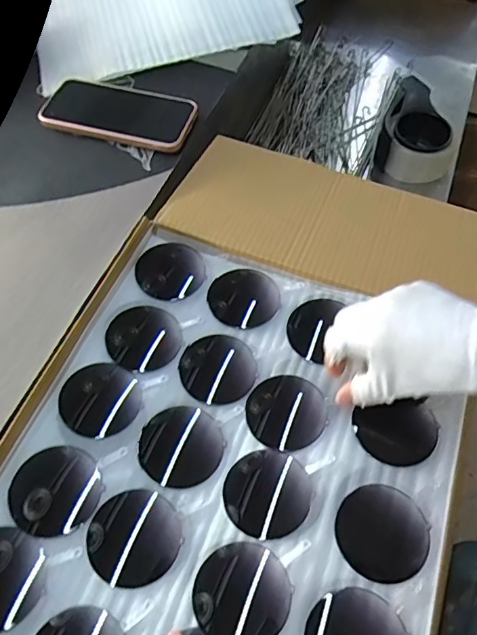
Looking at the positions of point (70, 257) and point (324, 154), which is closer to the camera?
point (70, 257)

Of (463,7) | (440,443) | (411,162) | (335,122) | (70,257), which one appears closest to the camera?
(440,443)

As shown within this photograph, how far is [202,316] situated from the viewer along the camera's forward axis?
460 mm

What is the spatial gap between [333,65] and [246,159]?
415mm

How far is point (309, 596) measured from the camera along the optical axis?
13.33 inches

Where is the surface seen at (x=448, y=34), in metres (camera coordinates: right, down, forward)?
(0.435, -0.587, 1.054)

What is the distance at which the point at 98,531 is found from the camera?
462mm

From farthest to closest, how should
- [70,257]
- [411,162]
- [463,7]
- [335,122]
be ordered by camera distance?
[463,7]
[335,122]
[411,162]
[70,257]

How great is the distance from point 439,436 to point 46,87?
57.8cm

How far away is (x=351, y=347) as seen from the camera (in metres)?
0.37

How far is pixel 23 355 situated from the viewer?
42.5 centimetres

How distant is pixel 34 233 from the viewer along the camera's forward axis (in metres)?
0.49

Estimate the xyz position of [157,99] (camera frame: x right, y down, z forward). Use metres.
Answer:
(-0.092, -0.249, 0.581)

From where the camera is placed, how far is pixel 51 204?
1.679 ft

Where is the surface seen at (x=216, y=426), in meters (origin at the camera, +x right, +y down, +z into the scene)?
(-0.018, 0.088, 0.410)

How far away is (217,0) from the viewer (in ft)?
2.12

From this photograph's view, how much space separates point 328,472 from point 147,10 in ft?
1.98

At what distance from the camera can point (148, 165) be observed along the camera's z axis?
0.54m

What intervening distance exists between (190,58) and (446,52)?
72.0 centimetres

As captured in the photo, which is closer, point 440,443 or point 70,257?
point 440,443

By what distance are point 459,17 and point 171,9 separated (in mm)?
693

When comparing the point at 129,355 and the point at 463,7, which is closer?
the point at 129,355

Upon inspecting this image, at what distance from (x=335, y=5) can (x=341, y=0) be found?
16 millimetres
